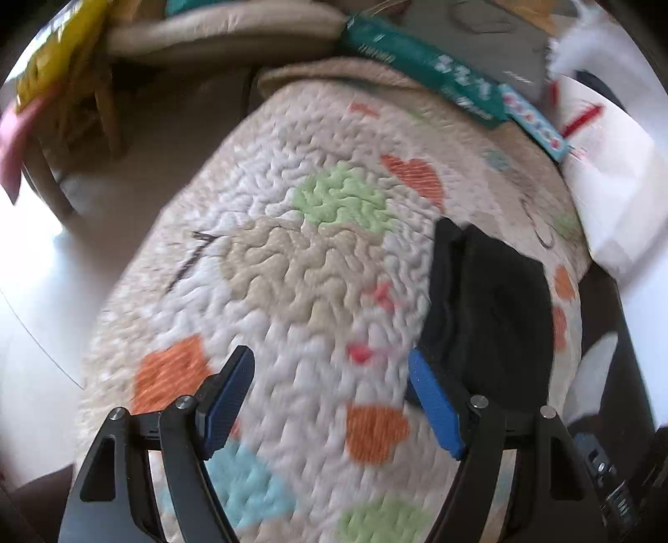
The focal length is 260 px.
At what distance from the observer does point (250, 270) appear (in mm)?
186

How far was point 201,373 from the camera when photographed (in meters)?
0.151

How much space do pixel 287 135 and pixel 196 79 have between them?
0.965m

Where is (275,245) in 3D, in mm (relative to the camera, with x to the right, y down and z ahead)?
(-44, -27, 198)

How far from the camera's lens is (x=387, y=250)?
0.231 metres

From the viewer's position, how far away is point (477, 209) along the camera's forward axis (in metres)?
0.308

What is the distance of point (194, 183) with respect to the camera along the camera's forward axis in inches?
9.00

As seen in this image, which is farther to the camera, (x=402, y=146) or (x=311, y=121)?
(x=402, y=146)

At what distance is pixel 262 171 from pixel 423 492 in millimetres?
336

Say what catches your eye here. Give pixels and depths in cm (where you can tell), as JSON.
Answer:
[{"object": "folded black pants", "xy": [493, 317]}, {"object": "quilt", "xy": [292, 267], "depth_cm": 19.5}]

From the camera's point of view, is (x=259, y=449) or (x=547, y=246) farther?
(x=547, y=246)

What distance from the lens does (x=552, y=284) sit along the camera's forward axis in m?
0.323

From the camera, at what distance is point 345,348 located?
7.35 inches

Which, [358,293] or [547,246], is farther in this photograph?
[547,246]

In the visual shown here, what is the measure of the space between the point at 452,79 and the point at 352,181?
312 mm

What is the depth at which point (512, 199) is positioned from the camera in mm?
358

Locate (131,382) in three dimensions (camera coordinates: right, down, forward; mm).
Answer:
(-148, 76, 135)

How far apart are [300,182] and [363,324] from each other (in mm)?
140
